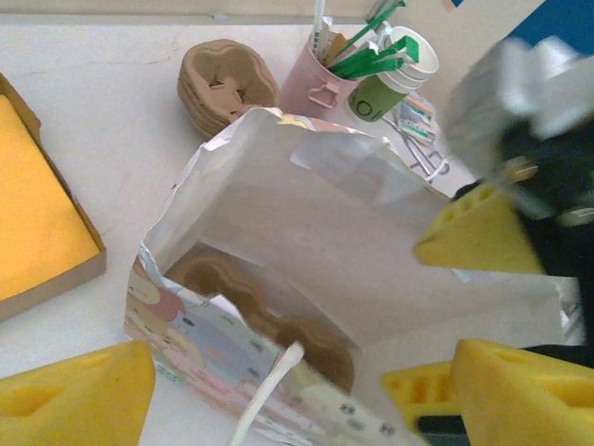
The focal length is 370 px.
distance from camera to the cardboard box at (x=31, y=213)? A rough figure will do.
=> Its depth is about 34 centimeters.
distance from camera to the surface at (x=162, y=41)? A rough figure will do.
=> Its depth is about 52 centimeters.
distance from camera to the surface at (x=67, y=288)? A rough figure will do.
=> Its depth is about 34 centimeters.
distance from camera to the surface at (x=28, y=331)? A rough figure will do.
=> Its depth is about 32 centimeters.
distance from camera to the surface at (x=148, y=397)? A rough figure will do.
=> Its depth is about 9 centimeters.
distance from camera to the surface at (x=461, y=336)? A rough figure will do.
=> Its depth is about 28 centimeters.
